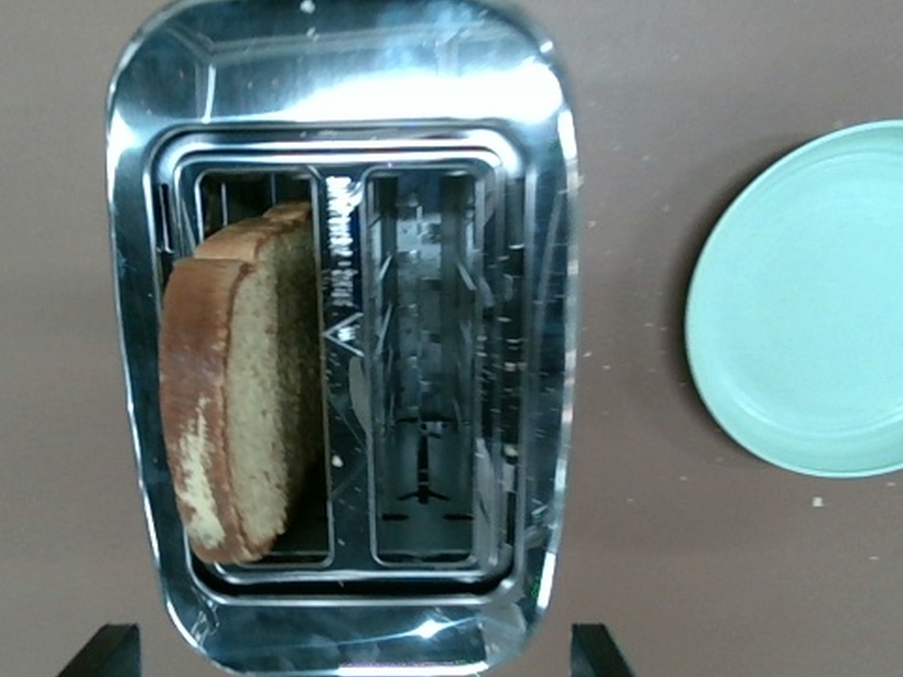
Which of the mint-green plate at pixel 841,308 and the bread slice is the more distant one from the gripper's fingertips?
(a) the mint-green plate (b) the bread slice
a
which way should the gripper go, right or left, to line up with the toaster?
(a) left (b) right
b
In this wrist-camera image, is the mint-green plate at pixel 841,308 farther from the camera than the toaster or closer to it?
(a) farther (b) closer
a
To bring the toaster over to the mint-green plate at pixel 841,308, does the robot need to move it down or up in the image?
(a) up (b) down
b
